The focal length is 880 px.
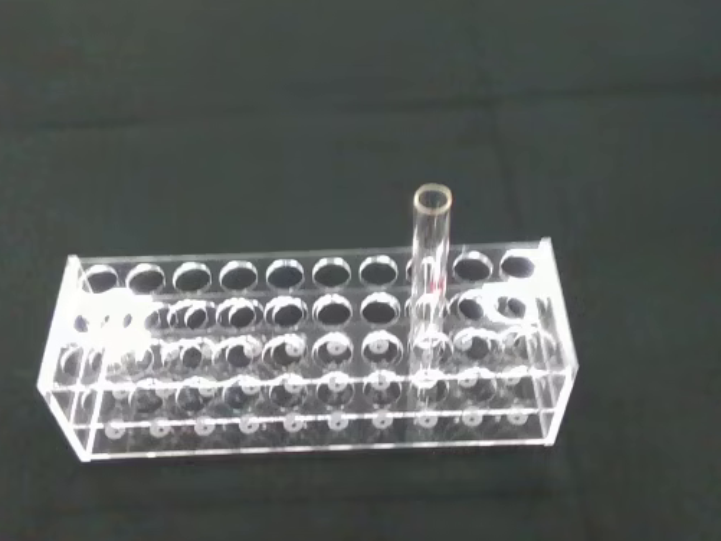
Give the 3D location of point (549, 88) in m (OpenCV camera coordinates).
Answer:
(0.135, -0.131, 0.643)

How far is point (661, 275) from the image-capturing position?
1.738 feet

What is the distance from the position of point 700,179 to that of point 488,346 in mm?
244

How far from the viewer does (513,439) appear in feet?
1.50

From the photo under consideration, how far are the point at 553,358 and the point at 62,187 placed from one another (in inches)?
13.93

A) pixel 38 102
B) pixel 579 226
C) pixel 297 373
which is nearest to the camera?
pixel 297 373

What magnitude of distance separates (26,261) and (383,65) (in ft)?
0.97

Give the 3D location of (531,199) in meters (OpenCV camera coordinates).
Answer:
(0.110, -0.046, 0.573)

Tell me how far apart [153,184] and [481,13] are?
0.30 meters

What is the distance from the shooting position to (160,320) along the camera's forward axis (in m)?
0.44

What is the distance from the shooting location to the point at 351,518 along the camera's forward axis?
1.426ft

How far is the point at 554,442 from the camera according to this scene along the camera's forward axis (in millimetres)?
460

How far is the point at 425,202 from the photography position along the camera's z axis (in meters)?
0.38

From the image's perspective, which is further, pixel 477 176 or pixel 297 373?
pixel 477 176

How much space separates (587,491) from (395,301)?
0.444 feet

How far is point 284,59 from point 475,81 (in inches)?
5.71

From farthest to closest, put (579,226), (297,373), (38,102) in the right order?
(38,102), (579,226), (297,373)

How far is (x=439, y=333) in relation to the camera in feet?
1.38

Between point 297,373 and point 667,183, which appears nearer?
point 297,373

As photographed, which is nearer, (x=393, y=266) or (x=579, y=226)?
(x=393, y=266)

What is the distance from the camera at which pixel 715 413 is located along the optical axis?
470 millimetres

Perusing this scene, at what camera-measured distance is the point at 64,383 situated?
1.367 ft

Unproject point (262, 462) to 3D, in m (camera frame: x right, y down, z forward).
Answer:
(-0.051, 0.101, 0.455)
